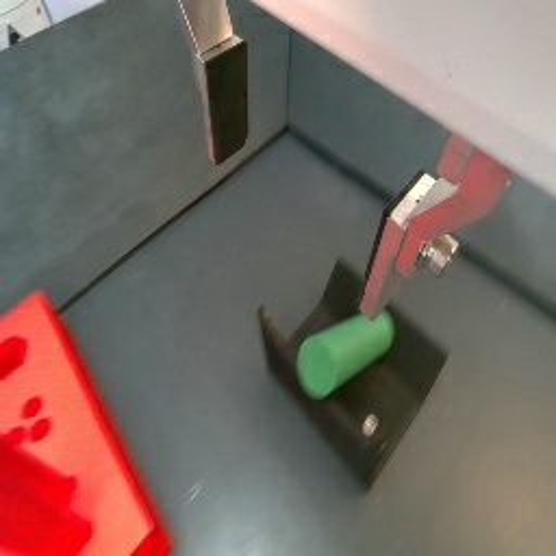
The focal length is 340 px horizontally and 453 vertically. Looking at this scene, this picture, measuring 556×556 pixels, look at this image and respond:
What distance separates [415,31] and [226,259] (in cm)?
35.0

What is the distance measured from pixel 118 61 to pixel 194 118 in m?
0.100

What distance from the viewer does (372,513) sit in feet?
0.863

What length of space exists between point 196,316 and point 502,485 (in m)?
0.297

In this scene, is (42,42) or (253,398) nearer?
(253,398)

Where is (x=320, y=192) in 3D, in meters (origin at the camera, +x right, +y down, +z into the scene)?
(0.064, -0.087, 0.445)

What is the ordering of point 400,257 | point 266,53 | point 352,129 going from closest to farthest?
1. point 400,257
2. point 352,129
3. point 266,53

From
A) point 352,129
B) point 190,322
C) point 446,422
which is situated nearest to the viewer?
point 446,422

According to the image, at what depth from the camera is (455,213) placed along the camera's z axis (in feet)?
0.299

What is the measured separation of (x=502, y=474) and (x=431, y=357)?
0.084 metres

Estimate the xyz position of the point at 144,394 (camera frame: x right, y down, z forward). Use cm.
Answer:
(-12.4, 8.3, 33.1)

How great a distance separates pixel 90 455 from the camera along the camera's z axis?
25.5cm

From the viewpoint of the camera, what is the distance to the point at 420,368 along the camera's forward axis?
0.962 ft

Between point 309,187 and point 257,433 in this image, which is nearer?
point 257,433

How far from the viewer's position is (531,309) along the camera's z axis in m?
0.334

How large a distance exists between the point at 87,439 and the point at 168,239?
214 mm

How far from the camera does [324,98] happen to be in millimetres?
472

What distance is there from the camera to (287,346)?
272 mm

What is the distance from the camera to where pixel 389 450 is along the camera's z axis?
278 mm

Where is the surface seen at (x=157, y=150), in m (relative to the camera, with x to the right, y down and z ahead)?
(-0.144, -0.123, 0.430)

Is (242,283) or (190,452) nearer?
(190,452)

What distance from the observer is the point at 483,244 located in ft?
1.173

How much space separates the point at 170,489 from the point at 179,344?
0.108 m
